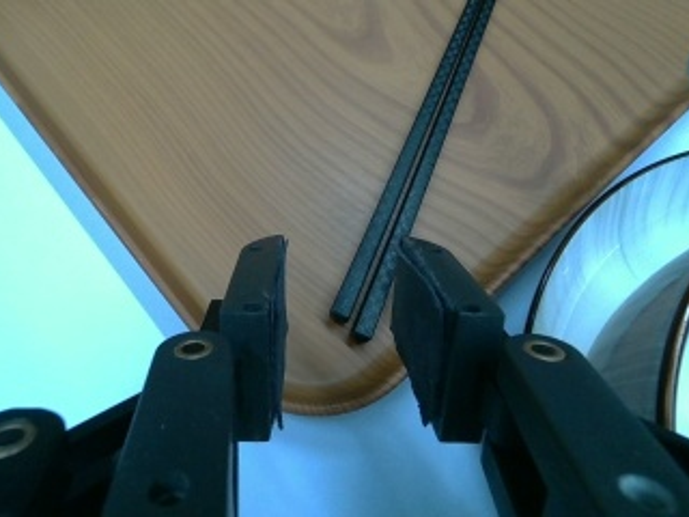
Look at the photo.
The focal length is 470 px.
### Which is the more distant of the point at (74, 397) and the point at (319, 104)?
The point at (319, 104).

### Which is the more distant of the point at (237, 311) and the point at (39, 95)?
The point at (39, 95).

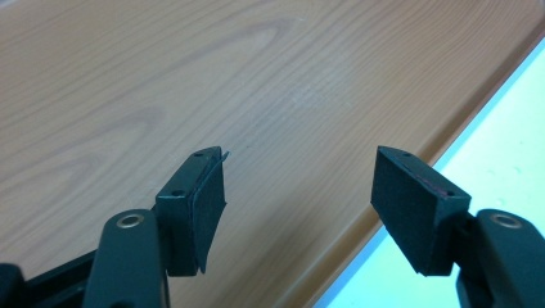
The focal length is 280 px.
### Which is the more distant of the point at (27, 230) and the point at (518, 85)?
The point at (518, 85).

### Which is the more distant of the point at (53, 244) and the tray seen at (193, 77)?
The tray seen at (193, 77).

